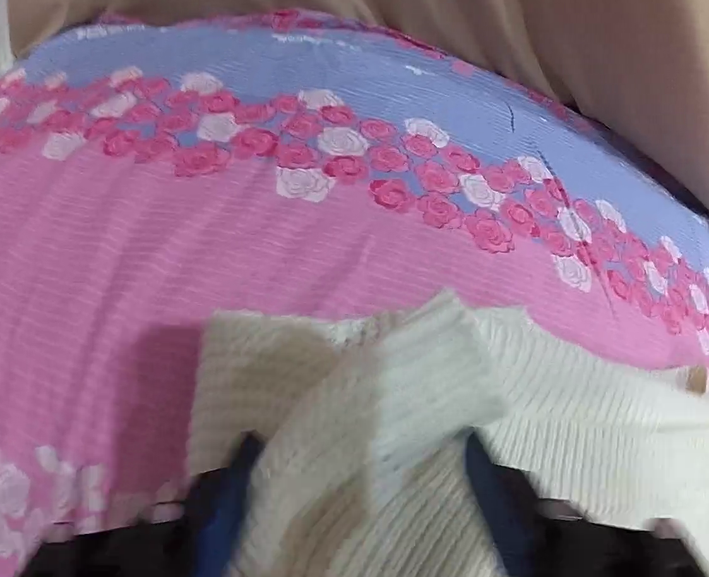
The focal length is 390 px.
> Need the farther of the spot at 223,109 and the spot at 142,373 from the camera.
spot at 223,109
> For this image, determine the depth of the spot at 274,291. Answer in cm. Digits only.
18.2
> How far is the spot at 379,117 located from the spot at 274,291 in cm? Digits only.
18.2
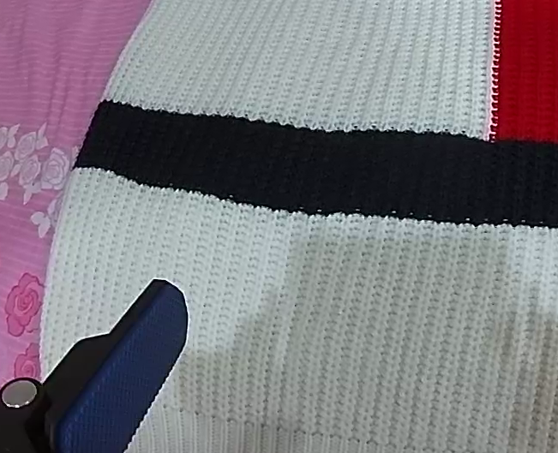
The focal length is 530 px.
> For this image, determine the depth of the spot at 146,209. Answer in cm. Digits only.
26.9
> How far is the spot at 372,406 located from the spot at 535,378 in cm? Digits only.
6.6
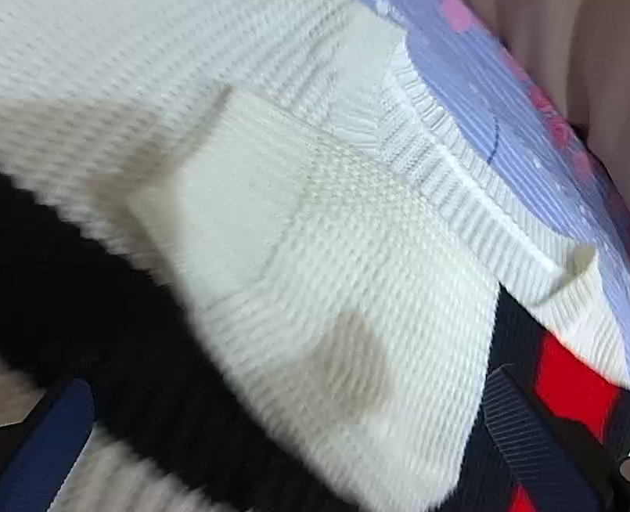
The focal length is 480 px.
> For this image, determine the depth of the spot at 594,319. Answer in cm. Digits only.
29.9
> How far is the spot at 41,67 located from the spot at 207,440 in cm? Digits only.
12.6
